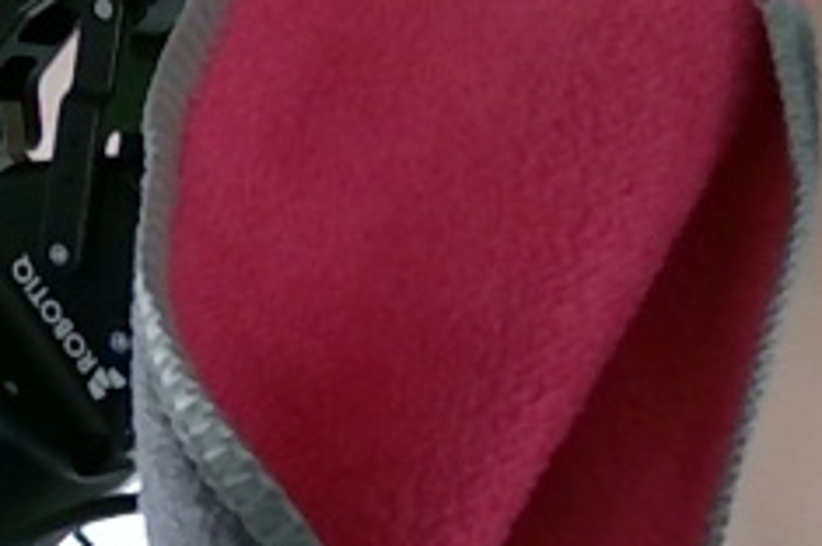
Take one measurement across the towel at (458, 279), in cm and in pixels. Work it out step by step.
True span ≈ 9.1 cm
Endpoints: (146, 196), (761, 361)
Apparent span = √((761 − 146)² + (361 − 196)²) = 637 px
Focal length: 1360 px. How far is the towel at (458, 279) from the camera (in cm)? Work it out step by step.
Distance = focal length × true span / apparent span = 1360 × 9.1 / 637 = 19.4 cm
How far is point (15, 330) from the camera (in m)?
0.33
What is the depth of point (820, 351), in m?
0.89
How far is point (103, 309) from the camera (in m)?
0.33
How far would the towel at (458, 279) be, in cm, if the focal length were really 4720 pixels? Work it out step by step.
Distance = focal length × true span / apparent span = 4720 × 9.1 / 637 = 67.4 cm
